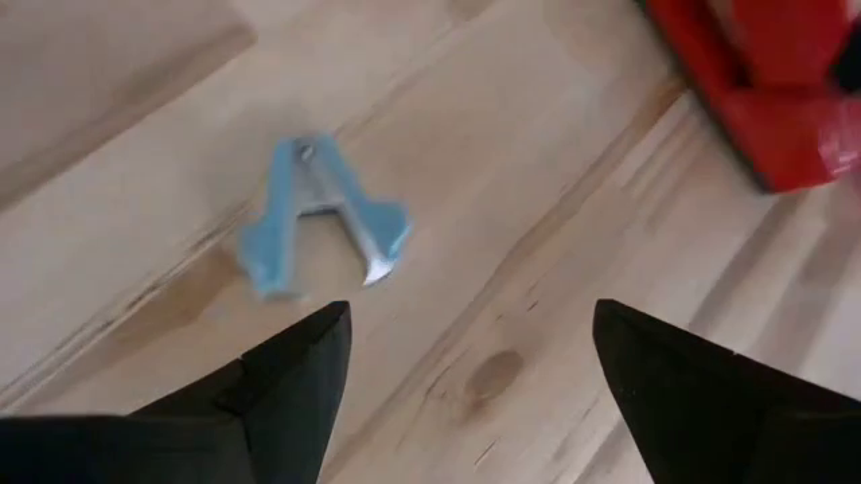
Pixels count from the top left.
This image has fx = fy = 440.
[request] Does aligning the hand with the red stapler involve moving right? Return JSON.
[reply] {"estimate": true}
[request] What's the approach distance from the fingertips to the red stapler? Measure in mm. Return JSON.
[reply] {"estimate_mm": 121}
